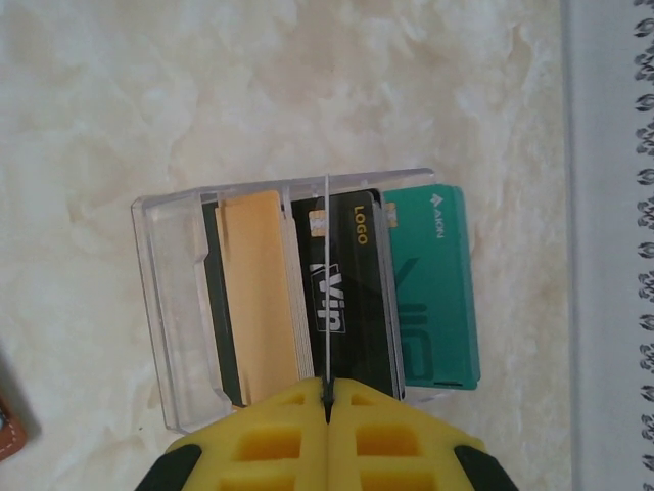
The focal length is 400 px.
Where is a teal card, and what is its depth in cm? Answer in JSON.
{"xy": [432, 271], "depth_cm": 17.1}
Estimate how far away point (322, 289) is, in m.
0.173
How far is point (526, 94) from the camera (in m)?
0.311
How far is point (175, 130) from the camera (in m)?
0.182
